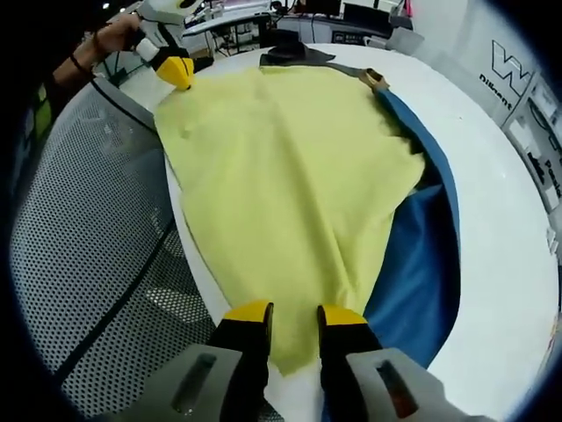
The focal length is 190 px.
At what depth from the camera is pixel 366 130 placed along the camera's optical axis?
7.47 inches

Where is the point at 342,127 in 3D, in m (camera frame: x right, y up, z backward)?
(0.058, 0.107, -0.190)

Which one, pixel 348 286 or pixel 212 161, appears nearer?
pixel 348 286

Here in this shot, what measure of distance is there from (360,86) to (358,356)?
34.9 cm

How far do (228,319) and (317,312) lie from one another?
61 millimetres

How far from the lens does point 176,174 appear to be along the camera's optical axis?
16.7cm

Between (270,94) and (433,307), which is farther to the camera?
(270,94)

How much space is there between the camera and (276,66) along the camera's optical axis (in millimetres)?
250

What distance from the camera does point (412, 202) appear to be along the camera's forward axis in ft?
0.442

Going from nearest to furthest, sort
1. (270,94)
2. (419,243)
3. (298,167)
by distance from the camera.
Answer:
(419,243), (298,167), (270,94)

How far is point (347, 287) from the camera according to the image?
0.115m

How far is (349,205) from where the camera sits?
0.480 feet

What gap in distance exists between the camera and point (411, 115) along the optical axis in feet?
0.601

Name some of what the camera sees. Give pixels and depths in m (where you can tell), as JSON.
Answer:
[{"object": "blue template", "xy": [421, 264], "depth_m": 0.123}, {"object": "yellow fabric", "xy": [290, 202], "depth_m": 0.150}, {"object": "black cable", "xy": [162, 246]}]

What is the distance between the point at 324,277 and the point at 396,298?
5.9 centimetres

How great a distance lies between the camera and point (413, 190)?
0.142 metres

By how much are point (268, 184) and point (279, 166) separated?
2.1cm

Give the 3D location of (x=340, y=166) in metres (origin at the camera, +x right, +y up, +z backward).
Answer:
(0.045, 0.050, -0.164)
